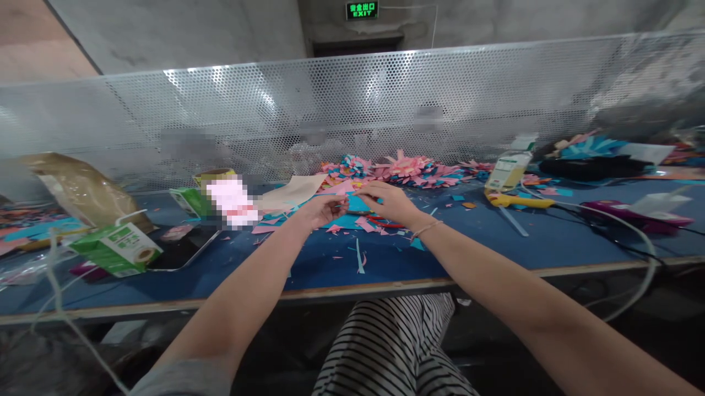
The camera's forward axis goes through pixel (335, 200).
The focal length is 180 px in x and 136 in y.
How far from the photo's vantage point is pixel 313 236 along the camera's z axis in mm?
379

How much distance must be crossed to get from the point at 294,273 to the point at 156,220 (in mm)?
559

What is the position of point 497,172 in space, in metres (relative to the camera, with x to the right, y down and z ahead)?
(0.454, -0.104, 0.500)

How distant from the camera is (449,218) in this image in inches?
15.98

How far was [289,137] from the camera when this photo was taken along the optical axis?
3.961ft

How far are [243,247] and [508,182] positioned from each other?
2.358ft

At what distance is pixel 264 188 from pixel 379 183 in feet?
1.810

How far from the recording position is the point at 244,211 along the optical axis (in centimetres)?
44.6

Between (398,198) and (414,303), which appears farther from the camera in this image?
(414,303)

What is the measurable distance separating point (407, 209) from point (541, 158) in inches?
35.38

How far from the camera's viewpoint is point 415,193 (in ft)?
1.795

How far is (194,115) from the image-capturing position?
47.81 inches

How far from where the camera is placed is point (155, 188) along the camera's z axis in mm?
762

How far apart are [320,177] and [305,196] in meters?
0.118

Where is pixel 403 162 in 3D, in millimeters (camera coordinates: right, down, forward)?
(227, -168, 596)

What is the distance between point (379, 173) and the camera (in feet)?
2.308

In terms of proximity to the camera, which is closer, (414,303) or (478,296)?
(478,296)

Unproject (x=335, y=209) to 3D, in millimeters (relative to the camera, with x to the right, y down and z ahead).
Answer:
(-1, 24, 357)

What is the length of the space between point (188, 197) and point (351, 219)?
0.446m

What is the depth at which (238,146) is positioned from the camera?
3.752ft
